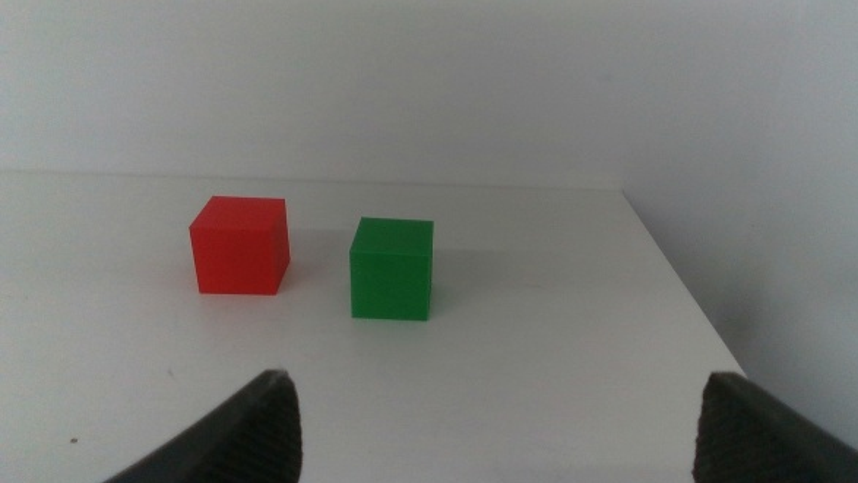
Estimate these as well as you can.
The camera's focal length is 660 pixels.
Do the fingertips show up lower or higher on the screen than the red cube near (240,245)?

lower

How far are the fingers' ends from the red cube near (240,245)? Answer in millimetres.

359 mm

